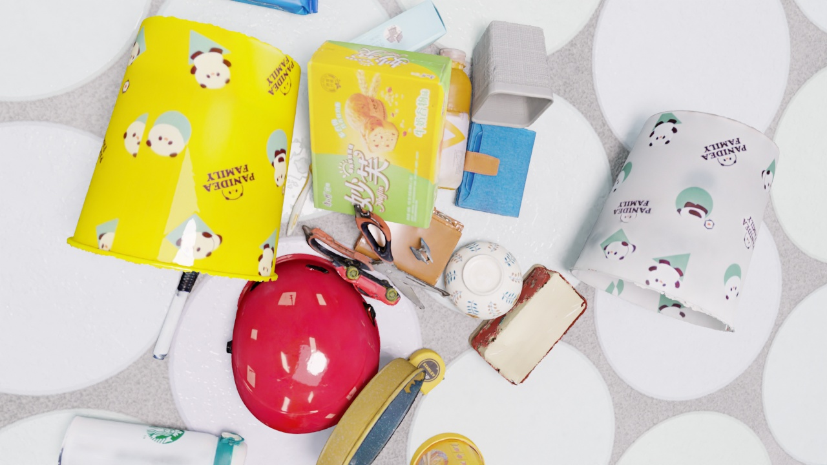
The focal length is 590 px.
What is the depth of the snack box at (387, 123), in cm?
72.9
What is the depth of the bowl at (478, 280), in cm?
83.9
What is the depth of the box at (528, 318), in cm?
87.7
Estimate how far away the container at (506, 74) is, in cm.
80.8
